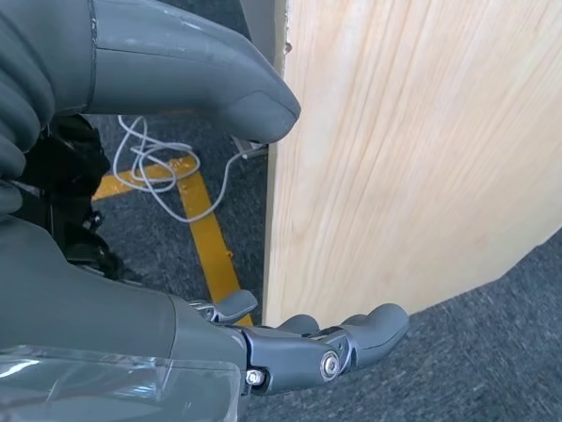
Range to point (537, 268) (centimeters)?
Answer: 97 centimetres.
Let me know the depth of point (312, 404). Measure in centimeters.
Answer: 77 centimetres.
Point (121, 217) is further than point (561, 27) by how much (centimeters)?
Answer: 66 centimetres.
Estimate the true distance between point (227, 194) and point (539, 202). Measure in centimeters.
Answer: 66 centimetres.
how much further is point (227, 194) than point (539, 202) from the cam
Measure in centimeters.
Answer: 40 centimetres.
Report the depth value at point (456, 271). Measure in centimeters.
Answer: 73 centimetres.
